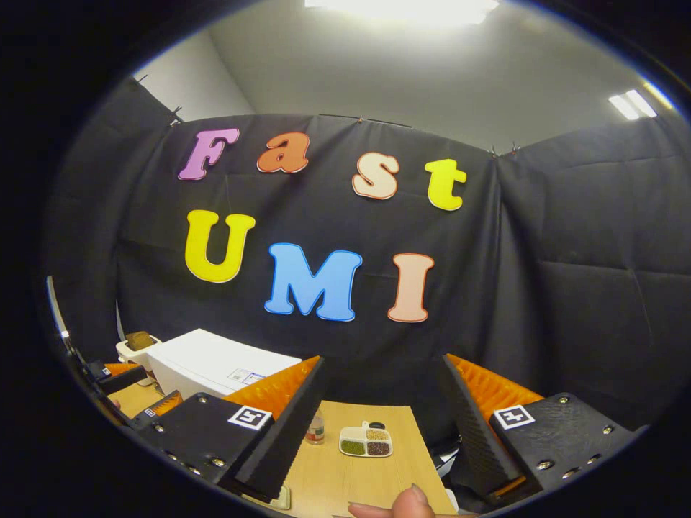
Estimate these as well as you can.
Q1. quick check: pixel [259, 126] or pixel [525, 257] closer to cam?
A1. pixel [525, 257]

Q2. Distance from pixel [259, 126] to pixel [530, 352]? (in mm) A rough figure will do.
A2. 1525 millimeters

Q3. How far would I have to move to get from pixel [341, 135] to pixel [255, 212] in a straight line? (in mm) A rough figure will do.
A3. 535 millimeters

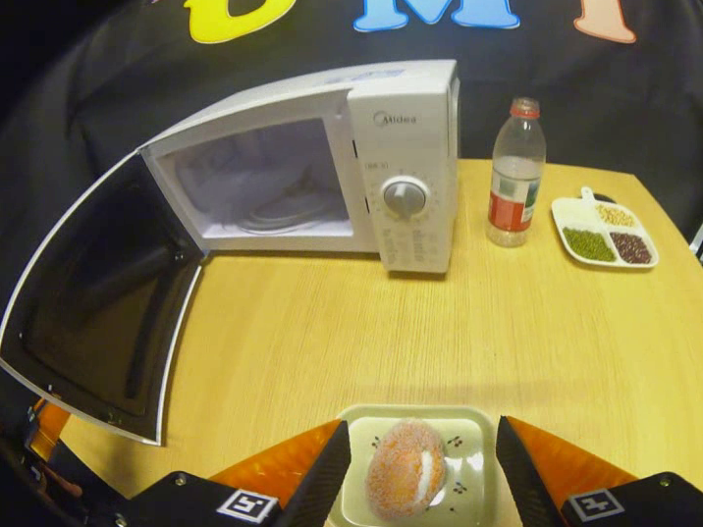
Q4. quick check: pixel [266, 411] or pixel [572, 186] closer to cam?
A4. pixel [266, 411]

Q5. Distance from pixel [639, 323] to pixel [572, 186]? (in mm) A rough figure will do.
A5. 338 millimeters

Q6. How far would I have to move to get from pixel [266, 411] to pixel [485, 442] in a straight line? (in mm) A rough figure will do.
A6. 216 millimeters

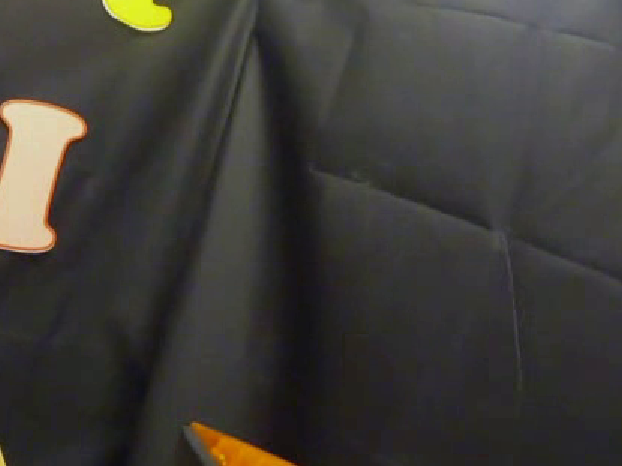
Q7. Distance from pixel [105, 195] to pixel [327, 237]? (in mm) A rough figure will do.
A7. 390 millimeters

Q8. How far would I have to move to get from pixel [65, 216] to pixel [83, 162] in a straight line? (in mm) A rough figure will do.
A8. 111 millimeters

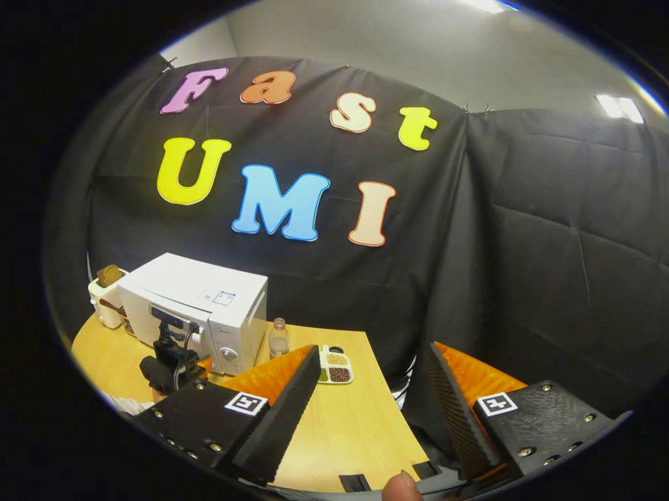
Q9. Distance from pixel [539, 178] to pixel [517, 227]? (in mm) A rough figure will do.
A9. 227 millimeters

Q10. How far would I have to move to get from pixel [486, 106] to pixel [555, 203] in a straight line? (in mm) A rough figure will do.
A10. 871 millimeters

